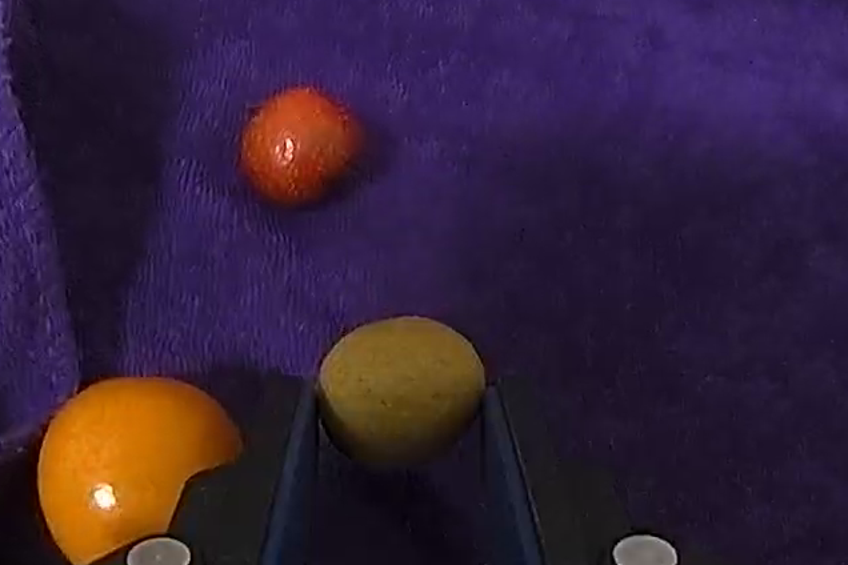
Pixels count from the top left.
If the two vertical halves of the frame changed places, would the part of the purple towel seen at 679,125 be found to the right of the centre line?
No.
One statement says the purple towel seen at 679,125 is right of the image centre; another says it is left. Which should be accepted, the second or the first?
The first.
